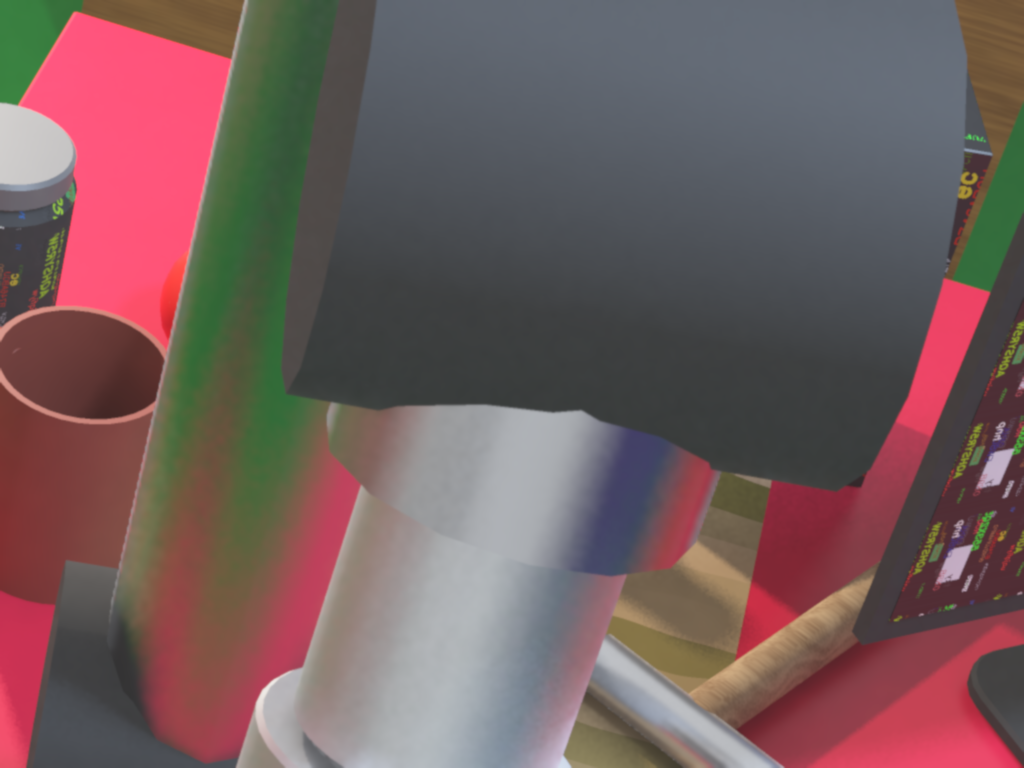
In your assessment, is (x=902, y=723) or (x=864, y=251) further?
(x=902, y=723)

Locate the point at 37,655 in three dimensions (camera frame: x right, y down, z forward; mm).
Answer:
(-204, 117, 1393)

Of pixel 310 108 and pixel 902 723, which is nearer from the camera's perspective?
pixel 310 108

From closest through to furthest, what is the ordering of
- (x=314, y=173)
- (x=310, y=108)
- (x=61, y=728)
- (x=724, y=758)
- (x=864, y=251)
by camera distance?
(x=864, y=251), (x=314, y=173), (x=310, y=108), (x=61, y=728), (x=724, y=758)

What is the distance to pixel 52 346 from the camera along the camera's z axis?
1422mm

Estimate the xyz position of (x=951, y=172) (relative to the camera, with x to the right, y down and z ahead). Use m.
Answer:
(0.086, -0.041, 0.634)

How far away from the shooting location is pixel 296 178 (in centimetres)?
97.4

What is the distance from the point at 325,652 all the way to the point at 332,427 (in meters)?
0.051

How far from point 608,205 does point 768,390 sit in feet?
0.171

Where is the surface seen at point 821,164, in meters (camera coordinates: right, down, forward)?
(0.060, -0.043, 0.630)

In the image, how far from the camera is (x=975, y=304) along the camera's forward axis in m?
1.768

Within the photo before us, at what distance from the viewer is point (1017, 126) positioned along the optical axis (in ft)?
11.043

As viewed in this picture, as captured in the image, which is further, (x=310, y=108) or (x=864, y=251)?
(x=310, y=108)

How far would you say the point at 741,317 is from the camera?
0.634 metres

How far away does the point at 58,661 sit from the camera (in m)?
1.151

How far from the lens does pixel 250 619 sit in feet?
3.619

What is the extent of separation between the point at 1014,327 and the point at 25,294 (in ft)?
1.591

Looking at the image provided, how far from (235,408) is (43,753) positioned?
179mm

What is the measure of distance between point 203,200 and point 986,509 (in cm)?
39.7

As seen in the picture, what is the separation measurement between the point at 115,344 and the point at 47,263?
0.070m

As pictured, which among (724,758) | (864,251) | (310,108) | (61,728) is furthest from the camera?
(724,758)

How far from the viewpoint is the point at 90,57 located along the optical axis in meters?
1.753

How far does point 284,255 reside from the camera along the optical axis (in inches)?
39.15
